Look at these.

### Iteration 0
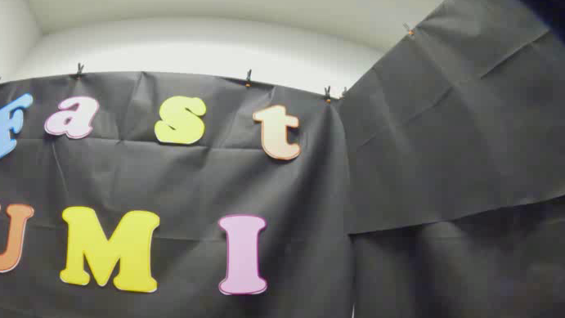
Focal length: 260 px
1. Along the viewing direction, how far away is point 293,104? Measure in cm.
120.0 cm
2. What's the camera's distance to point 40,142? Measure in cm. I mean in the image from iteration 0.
72.9 cm
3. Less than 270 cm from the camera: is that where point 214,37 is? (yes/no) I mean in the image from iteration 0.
yes

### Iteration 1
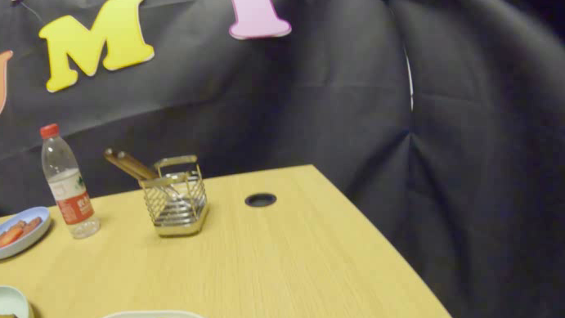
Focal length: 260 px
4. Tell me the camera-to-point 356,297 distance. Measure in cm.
23.0 cm
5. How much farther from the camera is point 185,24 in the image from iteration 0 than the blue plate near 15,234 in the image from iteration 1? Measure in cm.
108.0 cm

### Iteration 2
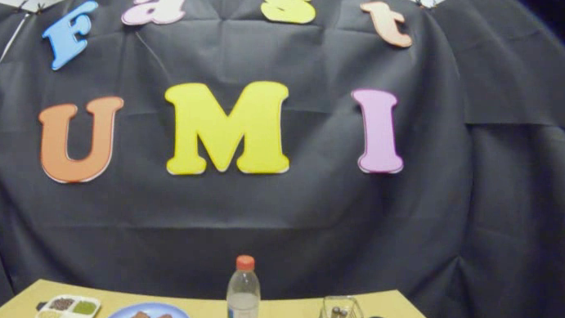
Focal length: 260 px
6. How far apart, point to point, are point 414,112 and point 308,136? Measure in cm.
42.1 cm
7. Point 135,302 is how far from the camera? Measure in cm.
49.8 cm
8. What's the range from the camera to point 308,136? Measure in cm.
80.7 cm
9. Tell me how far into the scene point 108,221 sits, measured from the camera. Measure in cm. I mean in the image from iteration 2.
65.3 cm
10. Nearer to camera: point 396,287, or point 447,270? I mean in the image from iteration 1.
point 396,287
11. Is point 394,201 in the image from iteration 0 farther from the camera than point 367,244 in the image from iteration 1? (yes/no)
yes
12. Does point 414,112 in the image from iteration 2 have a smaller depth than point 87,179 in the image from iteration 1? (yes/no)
no
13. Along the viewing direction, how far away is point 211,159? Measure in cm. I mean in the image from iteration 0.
96.9 cm
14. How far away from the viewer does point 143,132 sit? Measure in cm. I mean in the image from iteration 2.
71.6 cm
